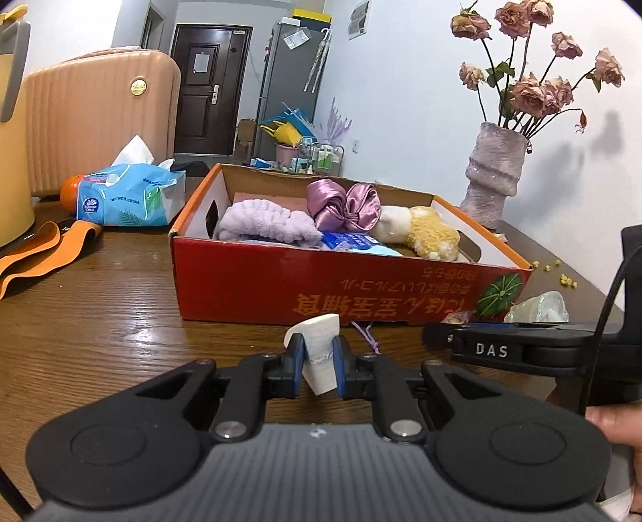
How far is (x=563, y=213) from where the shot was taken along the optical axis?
0.582m

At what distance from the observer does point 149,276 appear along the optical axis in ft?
0.820

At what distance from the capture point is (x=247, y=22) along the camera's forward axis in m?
3.247

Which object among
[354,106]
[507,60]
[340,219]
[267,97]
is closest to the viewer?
[340,219]

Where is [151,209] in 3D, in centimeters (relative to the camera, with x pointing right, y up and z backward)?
(-19.5, 6.8, -30.6)

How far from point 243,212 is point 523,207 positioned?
2.633 ft

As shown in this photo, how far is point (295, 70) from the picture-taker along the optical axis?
8.117 ft

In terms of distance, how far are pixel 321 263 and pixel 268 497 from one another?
16.6cm

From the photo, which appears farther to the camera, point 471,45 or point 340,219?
point 471,45

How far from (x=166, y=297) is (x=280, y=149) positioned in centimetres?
264.0

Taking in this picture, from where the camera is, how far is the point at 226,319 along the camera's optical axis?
8.53 inches

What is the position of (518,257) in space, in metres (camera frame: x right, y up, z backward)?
(0.215, 0.011, -0.274)

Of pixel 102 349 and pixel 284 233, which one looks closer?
pixel 102 349

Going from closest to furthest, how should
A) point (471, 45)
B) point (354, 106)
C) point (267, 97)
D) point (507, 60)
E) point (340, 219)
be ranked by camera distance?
point (340, 219)
point (507, 60)
point (471, 45)
point (354, 106)
point (267, 97)

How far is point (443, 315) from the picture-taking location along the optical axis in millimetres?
258

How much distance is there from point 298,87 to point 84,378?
120.71 inches

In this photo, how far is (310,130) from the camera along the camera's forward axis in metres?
2.294

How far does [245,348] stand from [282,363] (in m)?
0.113

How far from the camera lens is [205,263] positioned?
18.6 centimetres

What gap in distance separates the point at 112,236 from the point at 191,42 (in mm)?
4711

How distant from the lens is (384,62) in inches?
57.13

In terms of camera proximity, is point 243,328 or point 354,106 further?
point 354,106

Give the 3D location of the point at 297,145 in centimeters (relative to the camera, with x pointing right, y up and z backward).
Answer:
(-18.1, 100.7, -232.4)
